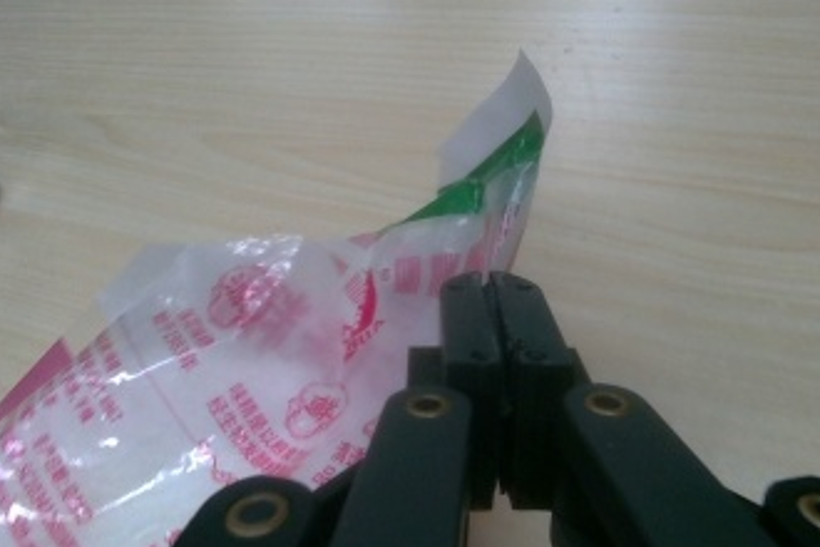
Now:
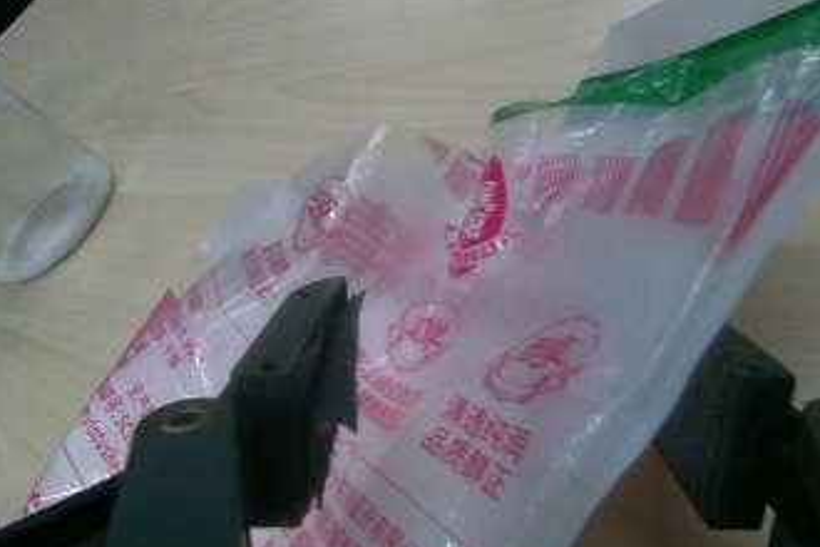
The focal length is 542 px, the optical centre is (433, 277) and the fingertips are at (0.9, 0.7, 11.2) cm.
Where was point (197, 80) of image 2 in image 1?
[108, 107]
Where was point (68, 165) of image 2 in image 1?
out of view
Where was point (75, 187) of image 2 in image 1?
out of view
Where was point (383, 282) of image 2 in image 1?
[289, 363]
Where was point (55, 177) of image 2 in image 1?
out of view
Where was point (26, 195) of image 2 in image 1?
out of view
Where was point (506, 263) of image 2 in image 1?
[376, 347]
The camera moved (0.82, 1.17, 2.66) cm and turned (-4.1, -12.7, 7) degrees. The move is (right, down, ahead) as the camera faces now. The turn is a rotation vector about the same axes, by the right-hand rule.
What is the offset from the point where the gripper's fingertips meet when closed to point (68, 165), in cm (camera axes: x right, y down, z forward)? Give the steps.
In image 1: out of view, so can't triangulate
Depth ≈ 25.7 cm
Right of the camera ≈ -17.5 cm
Down from the camera ≈ -5.4 cm
From the fingertips = (right, down, depth) - fingertips = (-17.5, -5.4, 25.7) - (0.9, 0.7, 11.2) = (-18.4, -6.1, 14.5) cm
If I closed now, would that point be between the fingertips? no
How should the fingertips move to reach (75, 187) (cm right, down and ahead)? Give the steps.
In image 1: out of view, so can't triangulate
Depth ≈ 25.8 cm
Right of the camera ≈ -17.2 cm
Down from the camera ≈ -4.3 cm
From the fingertips = (right, down, depth) - fingertips = (-17.2, -4.3, 25.8) - (0.9, 0.7, 11.2) = (-18.1, -5.0, 14.6) cm
If I closed now, would that point be between the fingertips? no
